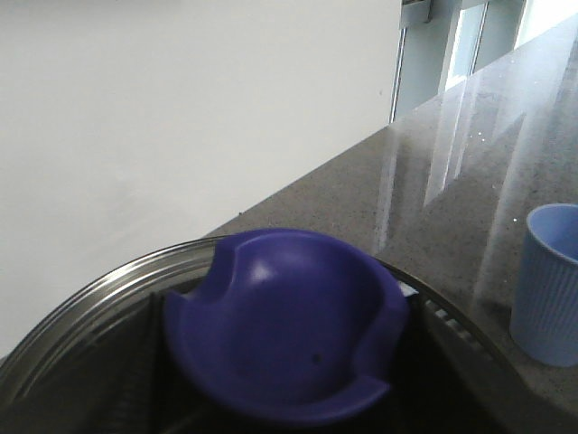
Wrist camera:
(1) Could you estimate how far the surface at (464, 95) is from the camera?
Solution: 92.0 cm.
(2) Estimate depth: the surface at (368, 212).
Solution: 54.0 cm.
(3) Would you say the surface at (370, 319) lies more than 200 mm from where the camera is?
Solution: No.
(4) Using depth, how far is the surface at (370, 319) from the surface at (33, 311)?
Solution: 33.8 cm.
